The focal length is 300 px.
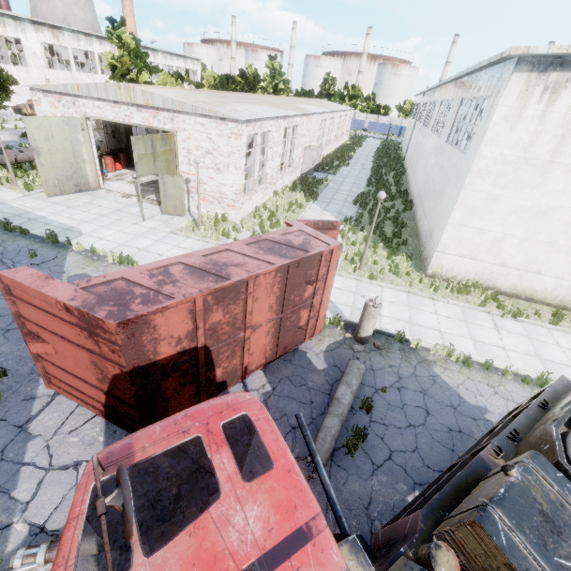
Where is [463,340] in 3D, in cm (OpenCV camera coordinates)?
(587, 181, 1003)

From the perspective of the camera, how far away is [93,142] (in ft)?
54.7

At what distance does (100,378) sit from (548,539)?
6.51 meters

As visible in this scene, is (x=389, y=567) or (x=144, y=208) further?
(x=144, y=208)

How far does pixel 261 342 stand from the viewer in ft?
24.5

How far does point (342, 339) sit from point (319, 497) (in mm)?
4484

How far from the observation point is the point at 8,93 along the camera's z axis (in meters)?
17.6

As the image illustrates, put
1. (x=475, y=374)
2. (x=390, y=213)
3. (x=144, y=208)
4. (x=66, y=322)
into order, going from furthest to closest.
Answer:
1. (x=390, y=213)
2. (x=144, y=208)
3. (x=475, y=374)
4. (x=66, y=322)

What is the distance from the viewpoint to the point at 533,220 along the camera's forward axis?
36.8ft

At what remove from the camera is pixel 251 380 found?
772 cm

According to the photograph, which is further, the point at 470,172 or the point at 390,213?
the point at 390,213

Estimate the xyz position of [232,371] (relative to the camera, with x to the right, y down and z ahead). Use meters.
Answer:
(-1.28, 2.05, 7.19)

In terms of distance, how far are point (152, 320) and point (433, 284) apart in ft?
36.8

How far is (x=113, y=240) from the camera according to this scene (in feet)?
42.6

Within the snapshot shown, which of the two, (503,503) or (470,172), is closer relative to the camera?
(503,503)

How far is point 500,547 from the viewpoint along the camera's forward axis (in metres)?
2.82

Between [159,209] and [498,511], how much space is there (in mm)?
17519

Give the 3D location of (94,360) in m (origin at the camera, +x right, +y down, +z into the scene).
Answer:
(-3.39, 1.32, 5.29)

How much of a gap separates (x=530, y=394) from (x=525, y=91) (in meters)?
9.27

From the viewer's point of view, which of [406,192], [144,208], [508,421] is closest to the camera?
[508,421]

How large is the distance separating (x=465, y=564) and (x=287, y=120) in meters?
21.8

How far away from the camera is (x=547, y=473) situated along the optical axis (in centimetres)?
345

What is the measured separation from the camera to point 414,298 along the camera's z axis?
468 inches
